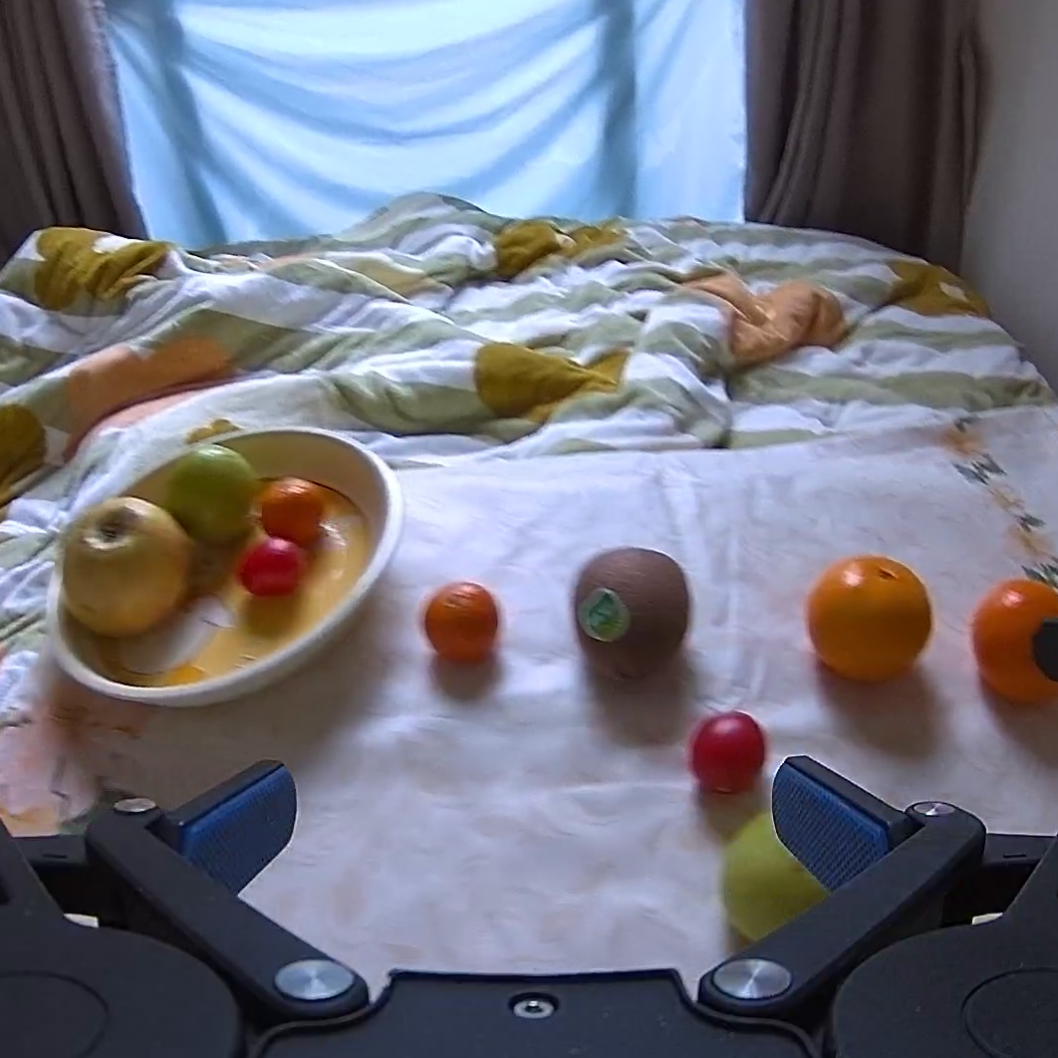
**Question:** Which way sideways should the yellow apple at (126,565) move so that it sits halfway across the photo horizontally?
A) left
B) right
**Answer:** B

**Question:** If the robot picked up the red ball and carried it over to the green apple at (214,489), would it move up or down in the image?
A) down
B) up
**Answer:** B

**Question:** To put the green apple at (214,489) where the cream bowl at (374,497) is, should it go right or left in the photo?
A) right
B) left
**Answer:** A

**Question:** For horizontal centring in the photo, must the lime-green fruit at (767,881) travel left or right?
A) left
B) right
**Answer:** A

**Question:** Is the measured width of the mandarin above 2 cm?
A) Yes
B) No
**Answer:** A

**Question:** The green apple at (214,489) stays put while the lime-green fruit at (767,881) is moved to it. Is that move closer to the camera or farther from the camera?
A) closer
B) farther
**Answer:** B

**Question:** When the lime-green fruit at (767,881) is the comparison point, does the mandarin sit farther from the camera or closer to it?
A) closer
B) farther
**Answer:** B

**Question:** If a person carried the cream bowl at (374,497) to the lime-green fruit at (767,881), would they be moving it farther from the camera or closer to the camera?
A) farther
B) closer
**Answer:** B

